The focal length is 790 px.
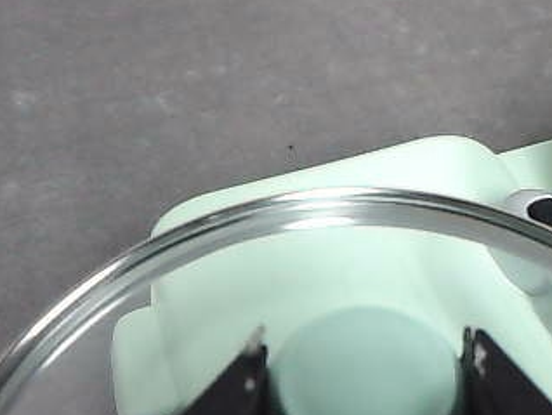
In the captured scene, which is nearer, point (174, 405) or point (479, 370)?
point (479, 370)

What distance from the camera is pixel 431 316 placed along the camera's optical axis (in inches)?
7.30

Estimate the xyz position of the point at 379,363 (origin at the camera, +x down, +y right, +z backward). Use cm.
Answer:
(2.3, 1.5, -11.4)

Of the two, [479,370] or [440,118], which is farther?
[440,118]

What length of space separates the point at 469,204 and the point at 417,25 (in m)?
0.388

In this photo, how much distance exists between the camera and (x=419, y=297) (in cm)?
18.7

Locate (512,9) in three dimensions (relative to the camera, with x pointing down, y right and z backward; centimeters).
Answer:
(-14.5, 17.2, -55.6)

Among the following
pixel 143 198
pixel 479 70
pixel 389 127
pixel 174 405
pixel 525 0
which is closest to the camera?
pixel 174 405

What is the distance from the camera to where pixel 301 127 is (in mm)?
485

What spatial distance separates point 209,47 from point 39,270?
0.190 m

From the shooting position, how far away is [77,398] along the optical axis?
0.165 m

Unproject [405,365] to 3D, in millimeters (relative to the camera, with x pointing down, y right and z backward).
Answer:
(23, 19, -113)

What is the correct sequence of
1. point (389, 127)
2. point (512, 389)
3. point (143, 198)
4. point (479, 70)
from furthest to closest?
point (479, 70)
point (389, 127)
point (143, 198)
point (512, 389)

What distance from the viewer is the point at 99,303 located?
0.562 ft

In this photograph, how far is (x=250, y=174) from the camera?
46.1 cm

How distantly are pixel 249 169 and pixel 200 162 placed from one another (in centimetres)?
2.9

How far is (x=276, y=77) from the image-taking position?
20.17 inches

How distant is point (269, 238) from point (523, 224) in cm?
5.8

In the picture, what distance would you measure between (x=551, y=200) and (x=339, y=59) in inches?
10.03

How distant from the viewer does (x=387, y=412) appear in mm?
109

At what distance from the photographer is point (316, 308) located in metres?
0.186

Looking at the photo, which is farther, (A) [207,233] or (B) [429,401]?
(A) [207,233]

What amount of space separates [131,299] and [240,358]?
2.57 inches
